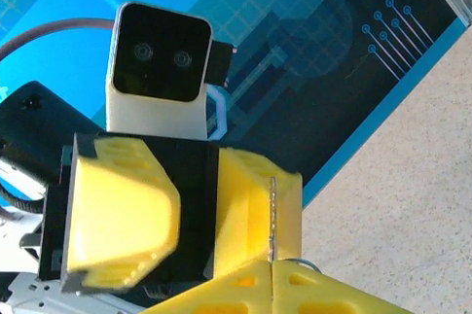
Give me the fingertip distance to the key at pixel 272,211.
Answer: About 1 inch.
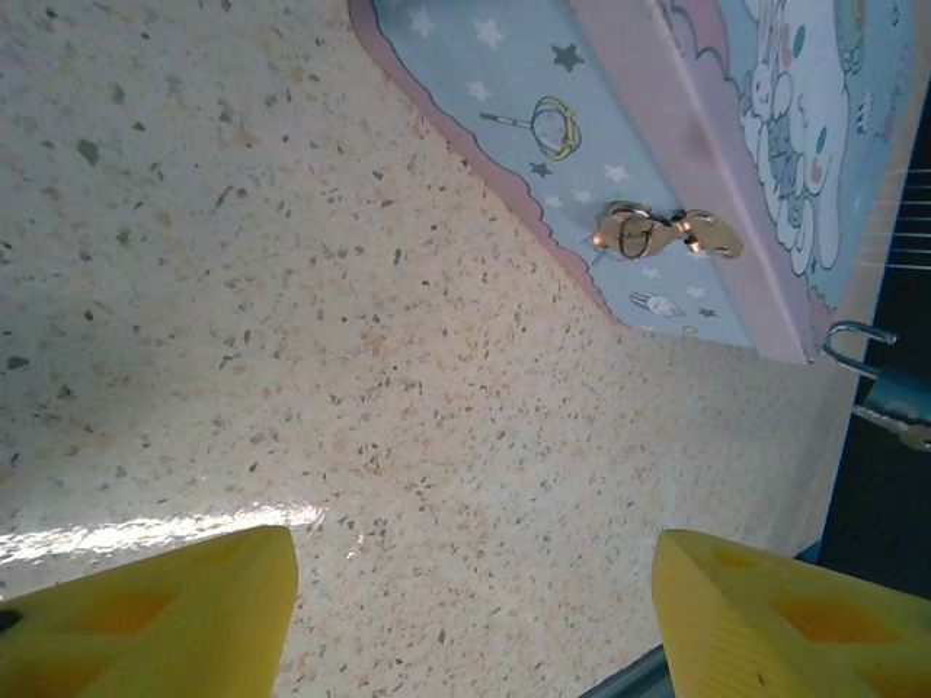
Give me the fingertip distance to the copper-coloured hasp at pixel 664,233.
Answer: About 4 inches.
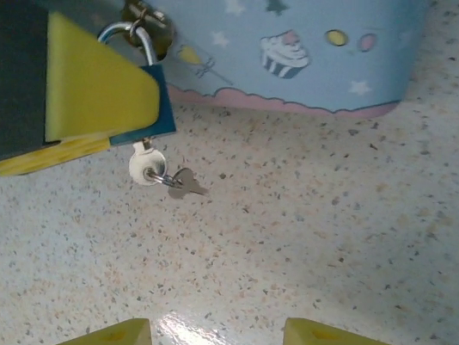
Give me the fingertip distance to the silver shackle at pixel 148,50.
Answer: About 4 inches.
